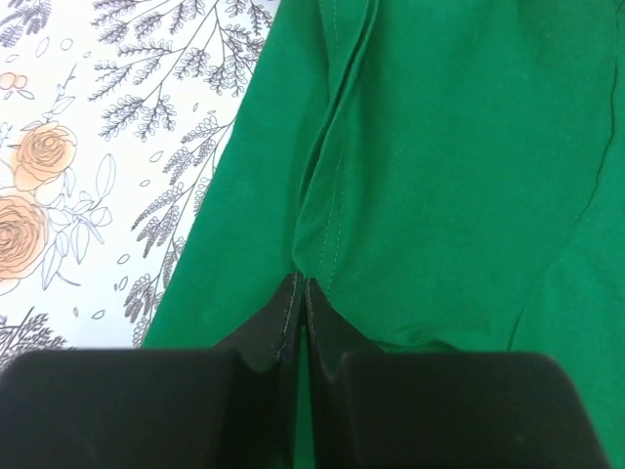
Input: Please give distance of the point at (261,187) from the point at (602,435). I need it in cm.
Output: It's about 16 cm.
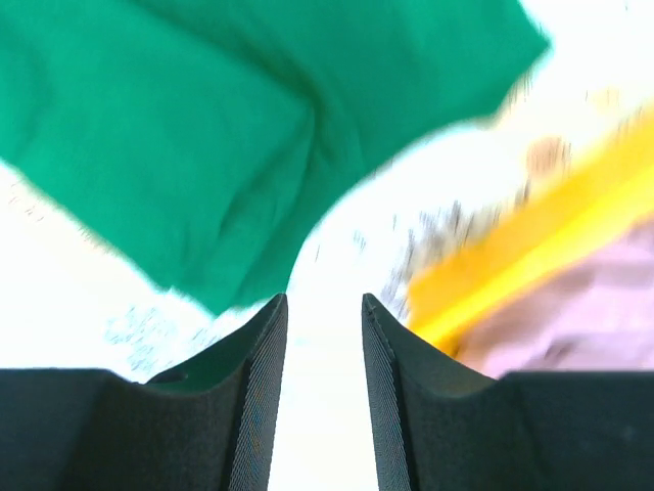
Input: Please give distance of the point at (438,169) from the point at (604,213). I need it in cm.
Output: It's about 8 cm.
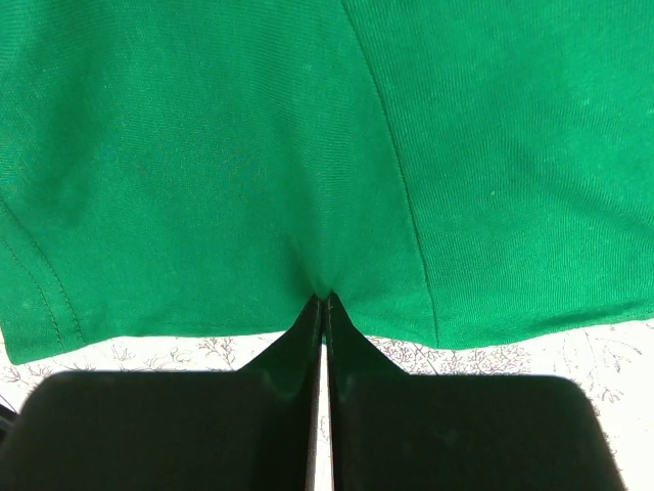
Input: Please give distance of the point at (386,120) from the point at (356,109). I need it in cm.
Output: It's about 1 cm.
